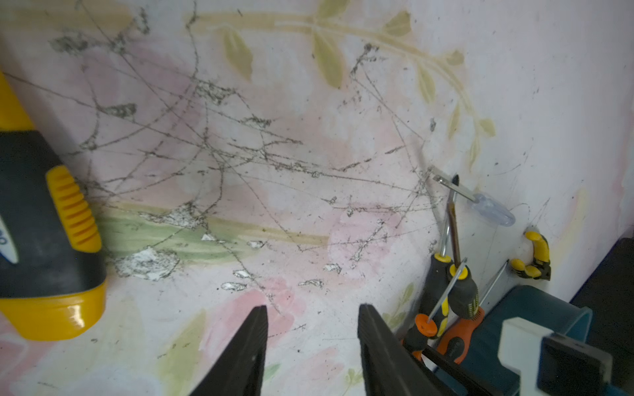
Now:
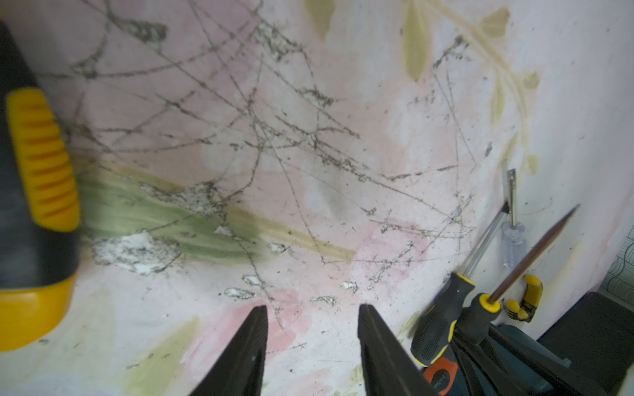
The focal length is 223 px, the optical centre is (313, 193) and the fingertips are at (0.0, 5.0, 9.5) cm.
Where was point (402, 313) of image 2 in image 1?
[395, 286]
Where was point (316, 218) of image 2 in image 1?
[283, 215]
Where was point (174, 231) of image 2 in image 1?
[171, 243]
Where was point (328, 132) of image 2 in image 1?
[273, 145]
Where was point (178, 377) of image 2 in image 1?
[199, 363]
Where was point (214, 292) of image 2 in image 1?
[213, 287]
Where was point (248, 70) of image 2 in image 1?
[198, 116]
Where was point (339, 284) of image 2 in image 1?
[322, 268]
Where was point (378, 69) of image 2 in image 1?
[302, 88]
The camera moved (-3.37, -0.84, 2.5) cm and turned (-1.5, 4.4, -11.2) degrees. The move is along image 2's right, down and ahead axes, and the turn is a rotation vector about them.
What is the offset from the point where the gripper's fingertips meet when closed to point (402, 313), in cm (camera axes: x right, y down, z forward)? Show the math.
Same point in image 1: (395, 286)
Lens distortion: small
Without the rotation = (395, 286) rotated by (1.5, -4.4, 11.2) degrees = (357, 289)
Disparity in x = 357 - 402 = -45 px
Pixels from centre = 357 - 313 = 44 px
Depth = (focal length · move right - pixels from centre · move ahead) / disparity = (223 · (-3.37) - 44 · 2.5) / (-45) = (-751.51 - 110) / (-45) = -861.51 / (-45) = 19.1 cm
Right of the camera ≈ 7.7 cm
Down from the camera ≈ 9.6 cm
Offset = (right, down, depth) - fingertips = (7.7, 9.6, 19.1) - (0.0, 5.0, 9.5) = (7.7, 4.6, 9.6) cm
If I closed now, would that point be between the fingertips? no
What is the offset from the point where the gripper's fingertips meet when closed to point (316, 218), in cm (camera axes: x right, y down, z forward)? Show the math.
Same point in image 1: (283, 215)
Lens distortion: small
Without the rotation = (283, 215) rotated by (1.5, -4.4, 11.2) degrees = (262, 201)
Disparity in x = 262 - 316 = -54 px
Pixels from centre = 262 - 313 = -51 px
Depth = (focal length · move right - pixels from centre · move ahead) / disparity = (223 · (-3.37) - (-51) · 2.5) / (-54) = (-751.51 - (-127.5)) / (-54) = -624.01 / (-54) = 11.6 cm
Right of the camera = (x - centre x) · depth / focal length = (316 - 313) · 11.6 / 223 = 0.2 cm
Down from the camera = (y - centre y) · depth / focal length = (218 - 193) · 11.6 / 223 = 1.3 cm
Offset = (right, down, depth) - fingertips = (0.2, 1.3, 11.6) - (0.0, 5.0, 9.5) = (0.2, -3.7, 2.1) cm
If I closed now, would that point be between the fingertips? no
